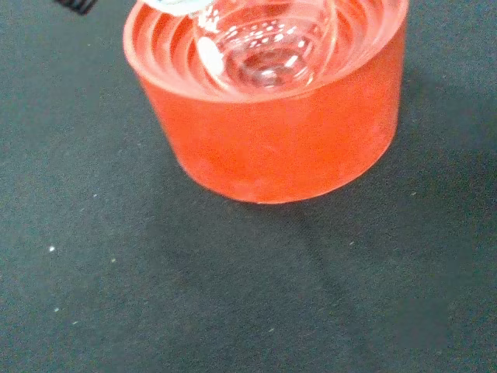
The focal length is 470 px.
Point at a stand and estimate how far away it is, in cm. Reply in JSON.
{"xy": [272, 139], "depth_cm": 14.4}
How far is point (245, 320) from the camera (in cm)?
14.5
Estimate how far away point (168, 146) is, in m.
0.197
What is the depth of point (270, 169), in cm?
15.5
